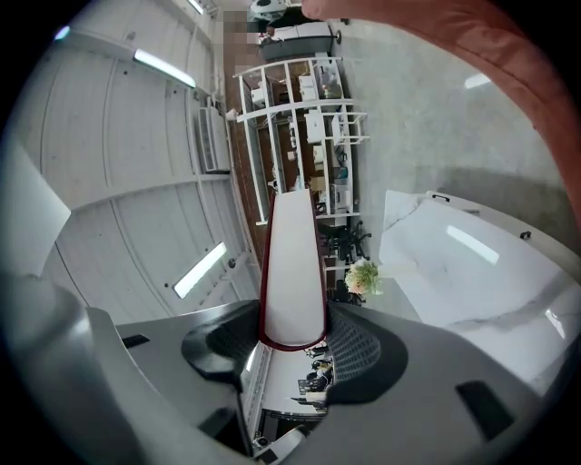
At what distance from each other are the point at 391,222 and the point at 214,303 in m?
2.84

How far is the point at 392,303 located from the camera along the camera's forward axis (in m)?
1.41

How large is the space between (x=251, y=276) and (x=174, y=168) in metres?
3.51

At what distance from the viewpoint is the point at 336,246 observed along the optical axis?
104.76 inches

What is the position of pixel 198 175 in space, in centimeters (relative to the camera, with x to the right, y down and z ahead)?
(-166.7, -104.1, 196.2)

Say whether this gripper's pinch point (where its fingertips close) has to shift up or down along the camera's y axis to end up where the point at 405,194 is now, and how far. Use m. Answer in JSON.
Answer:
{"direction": "up", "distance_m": 0.268}

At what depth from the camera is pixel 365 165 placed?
187.9cm

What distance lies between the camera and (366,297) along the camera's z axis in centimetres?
228.3

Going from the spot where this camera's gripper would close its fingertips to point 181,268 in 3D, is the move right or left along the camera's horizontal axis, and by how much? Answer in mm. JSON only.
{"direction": "left", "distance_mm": 1784}

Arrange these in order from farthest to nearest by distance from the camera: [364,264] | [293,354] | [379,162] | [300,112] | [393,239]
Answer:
[293,354] > [300,112] > [379,162] > [393,239] > [364,264]

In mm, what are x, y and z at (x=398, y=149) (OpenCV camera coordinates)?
(1021, -854, 1022)

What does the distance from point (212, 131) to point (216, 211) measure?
1691 millimetres

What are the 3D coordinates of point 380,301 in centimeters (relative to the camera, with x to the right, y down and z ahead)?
(126.9, 97.6, 172.5)

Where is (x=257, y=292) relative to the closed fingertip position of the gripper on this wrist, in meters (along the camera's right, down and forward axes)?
(-1.294, 1.904, 4.328)

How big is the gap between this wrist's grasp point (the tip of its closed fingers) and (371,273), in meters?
0.56

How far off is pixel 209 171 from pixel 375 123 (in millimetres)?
2813

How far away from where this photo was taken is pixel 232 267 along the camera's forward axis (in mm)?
2549

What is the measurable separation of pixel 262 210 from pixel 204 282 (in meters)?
1.82

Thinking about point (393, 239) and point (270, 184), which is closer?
point (393, 239)

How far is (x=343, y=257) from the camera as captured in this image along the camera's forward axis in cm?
235.0

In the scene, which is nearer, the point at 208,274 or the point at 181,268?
the point at 181,268

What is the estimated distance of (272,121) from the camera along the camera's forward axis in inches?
84.74

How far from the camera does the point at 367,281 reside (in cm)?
52.9

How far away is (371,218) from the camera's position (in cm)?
194.8

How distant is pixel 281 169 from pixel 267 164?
396 millimetres

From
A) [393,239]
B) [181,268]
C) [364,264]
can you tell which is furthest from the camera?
[181,268]

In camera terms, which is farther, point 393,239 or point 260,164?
point 260,164
